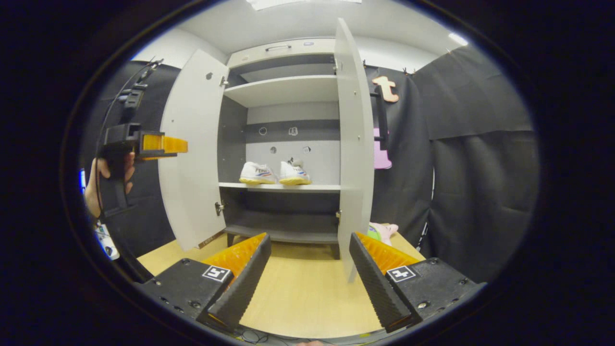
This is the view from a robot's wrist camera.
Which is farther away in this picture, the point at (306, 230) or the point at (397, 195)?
The point at (397, 195) is farther.
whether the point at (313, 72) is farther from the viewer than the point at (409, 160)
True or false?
False
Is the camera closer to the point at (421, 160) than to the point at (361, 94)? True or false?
False
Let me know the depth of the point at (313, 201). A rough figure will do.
About 76 centimetres from the camera.
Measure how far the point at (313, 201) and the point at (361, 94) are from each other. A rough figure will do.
About 63 centimetres.
